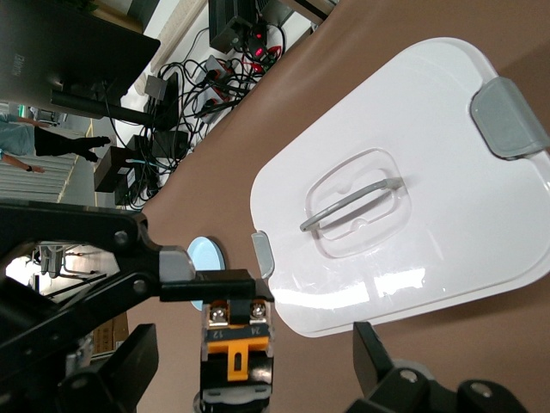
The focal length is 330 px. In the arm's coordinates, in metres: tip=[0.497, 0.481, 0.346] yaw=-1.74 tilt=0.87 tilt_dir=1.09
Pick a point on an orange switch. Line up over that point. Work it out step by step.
Orange switch: at (236, 343)
Where the gripper would land: (255, 329)
Offset right in the picture ≈ 0.013 m, after correcting for the viewing angle (in raw pixels, the point is left of the landing spot)
Offset up in the picture ≈ -0.001 m
Picture right, in the arm's axes = (cos(yaw), sin(yaw)) = (cos(-1.74), sin(-1.74)) = (-0.168, -0.986)
Picture up, in the arm's axes = (-sin(yaw), cos(yaw)) = (0.986, -0.168)
Move = offset right * picture right + offset up * picture up = 0.013 * (-0.168, -0.986) + (-0.001) * (0.986, -0.168) = (-0.003, -0.013) m
Target = tip + move = (0.497, 0.481) + (-0.003, -0.013) = (0.494, 0.468) m
Distance to move = sqrt((-0.003)^2 + (-0.013)^2) = 0.013 m
Lined up to begin with (within 0.02 m)? 0.013 < 0.02, so yes
